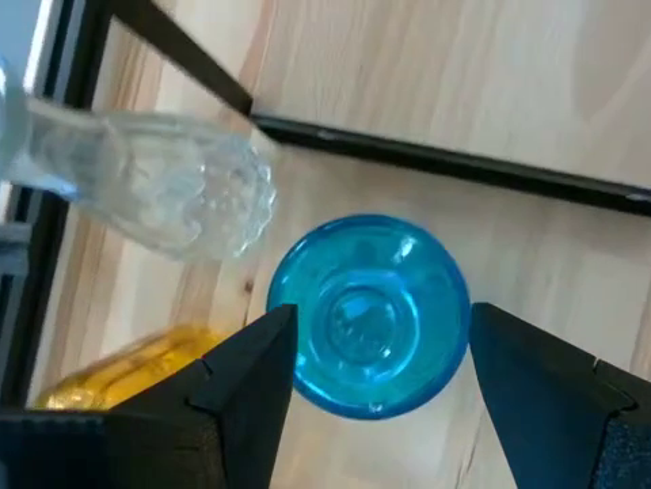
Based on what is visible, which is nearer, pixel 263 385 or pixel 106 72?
pixel 263 385

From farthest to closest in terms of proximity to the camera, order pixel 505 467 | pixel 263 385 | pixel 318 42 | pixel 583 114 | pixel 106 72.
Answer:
pixel 106 72
pixel 505 467
pixel 318 42
pixel 583 114
pixel 263 385

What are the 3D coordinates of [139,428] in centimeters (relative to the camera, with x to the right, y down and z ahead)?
(-1.6, 1.6, 3.9)

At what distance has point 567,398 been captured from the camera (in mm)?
65

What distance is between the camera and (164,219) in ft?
0.577

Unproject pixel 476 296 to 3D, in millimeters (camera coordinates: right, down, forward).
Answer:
(75, 26, 214)

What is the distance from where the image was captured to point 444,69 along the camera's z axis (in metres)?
0.177

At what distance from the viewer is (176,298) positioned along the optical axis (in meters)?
0.241

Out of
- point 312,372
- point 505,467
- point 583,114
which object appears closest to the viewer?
point 312,372

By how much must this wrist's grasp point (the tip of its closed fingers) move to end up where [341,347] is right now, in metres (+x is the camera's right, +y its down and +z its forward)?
(-0.011, 0.012, 0.027)

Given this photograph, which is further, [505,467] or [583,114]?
[505,467]

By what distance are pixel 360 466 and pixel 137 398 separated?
0.188m

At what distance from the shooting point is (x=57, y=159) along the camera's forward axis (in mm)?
121

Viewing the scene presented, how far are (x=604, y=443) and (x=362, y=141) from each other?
0.147m

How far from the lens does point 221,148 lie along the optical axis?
0.627ft

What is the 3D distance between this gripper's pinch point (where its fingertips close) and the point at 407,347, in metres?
0.030

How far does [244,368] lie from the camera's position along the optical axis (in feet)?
0.233

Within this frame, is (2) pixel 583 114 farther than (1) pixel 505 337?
Yes

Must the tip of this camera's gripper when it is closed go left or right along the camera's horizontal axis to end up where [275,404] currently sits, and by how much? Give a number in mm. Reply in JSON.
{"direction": "left", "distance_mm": 26}

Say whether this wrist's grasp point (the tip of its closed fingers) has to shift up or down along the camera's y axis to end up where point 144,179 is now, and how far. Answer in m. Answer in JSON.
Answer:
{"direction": "up", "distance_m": 0.043}

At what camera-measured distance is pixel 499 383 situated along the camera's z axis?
0.087m

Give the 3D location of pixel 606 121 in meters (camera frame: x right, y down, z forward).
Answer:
(0.110, -0.048, 0.164)

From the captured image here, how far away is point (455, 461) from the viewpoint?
213 millimetres

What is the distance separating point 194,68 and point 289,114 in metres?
0.052

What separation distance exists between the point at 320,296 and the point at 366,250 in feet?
0.066

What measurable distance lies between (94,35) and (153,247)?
5.66 inches

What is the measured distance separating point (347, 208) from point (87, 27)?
0.572ft
